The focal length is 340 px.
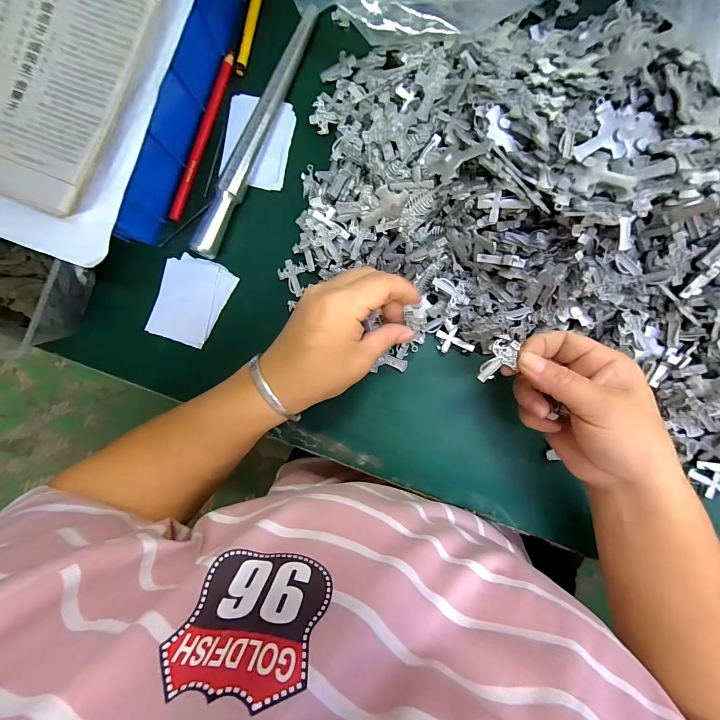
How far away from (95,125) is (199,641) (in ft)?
0.970

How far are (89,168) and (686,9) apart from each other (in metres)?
0.398

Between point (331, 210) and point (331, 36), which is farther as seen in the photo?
point (331, 36)

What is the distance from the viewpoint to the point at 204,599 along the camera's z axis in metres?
0.148

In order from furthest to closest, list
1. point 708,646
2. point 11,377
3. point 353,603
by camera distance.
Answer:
point 11,377, point 708,646, point 353,603

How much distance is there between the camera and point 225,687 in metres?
0.116

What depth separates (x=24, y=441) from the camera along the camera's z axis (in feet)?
3.932

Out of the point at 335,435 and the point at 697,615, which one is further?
the point at 335,435

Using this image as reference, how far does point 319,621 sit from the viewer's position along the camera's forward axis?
141 mm

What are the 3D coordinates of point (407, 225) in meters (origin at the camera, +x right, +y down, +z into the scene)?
(0.037, -0.104, 0.267)

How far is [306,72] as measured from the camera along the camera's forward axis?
1.051ft

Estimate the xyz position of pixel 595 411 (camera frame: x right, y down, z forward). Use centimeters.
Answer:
(14.0, 3.1, 20.4)

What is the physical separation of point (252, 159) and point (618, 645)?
1.416 ft

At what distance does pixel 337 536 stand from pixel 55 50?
1.167 feet

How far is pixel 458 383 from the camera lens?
311 mm

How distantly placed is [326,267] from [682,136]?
0.866 feet

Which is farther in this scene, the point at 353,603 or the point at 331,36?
the point at 331,36

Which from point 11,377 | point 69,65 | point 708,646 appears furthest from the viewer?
point 11,377

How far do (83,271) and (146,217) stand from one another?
7.7 centimetres

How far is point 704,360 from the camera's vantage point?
0.915 ft

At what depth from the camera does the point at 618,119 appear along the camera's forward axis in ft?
0.750

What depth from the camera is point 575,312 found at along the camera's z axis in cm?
27.7

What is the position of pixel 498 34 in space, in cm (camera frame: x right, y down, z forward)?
(10.5, -24.7, 26.0)
